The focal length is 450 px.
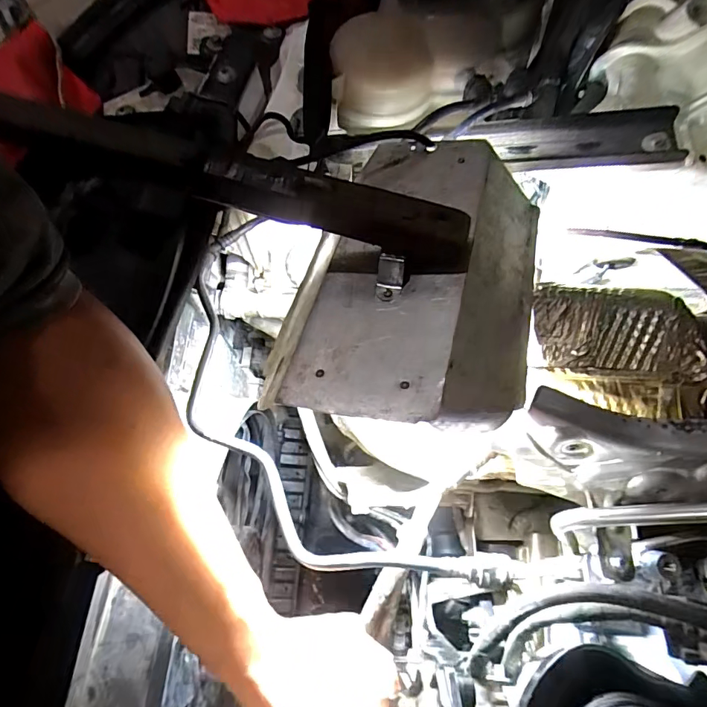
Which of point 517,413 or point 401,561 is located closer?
point 517,413

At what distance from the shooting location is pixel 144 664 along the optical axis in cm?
29.5

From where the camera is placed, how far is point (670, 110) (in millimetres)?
377

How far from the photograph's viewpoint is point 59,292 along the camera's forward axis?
0.209 metres

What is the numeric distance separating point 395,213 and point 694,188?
0.307 meters

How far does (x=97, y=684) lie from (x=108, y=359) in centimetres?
22.6

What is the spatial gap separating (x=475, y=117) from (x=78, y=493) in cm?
39.5

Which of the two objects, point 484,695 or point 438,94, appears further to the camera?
point 438,94

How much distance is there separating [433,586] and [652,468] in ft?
0.585

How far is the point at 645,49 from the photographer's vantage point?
1.313 feet

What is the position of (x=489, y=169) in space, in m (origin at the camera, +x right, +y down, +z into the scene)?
(0.098, -0.133, 0.326)

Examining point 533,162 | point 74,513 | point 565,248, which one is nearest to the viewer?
point 74,513

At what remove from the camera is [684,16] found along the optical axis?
1.235ft

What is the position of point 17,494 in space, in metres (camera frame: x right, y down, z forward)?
(-0.158, 0.066, 0.211)

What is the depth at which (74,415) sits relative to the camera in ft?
0.707

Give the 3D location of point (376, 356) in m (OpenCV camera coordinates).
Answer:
(0.013, 0.001, 0.252)

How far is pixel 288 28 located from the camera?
40.8cm

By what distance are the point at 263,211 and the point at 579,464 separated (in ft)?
0.790

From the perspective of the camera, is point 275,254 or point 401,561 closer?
point 401,561

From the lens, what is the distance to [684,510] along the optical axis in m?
0.225

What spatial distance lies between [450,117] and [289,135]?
13.7 cm

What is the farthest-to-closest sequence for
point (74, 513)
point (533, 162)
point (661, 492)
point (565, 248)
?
point (565, 248)
point (533, 162)
point (661, 492)
point (74, 513)

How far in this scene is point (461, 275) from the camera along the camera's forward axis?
0.884 ft
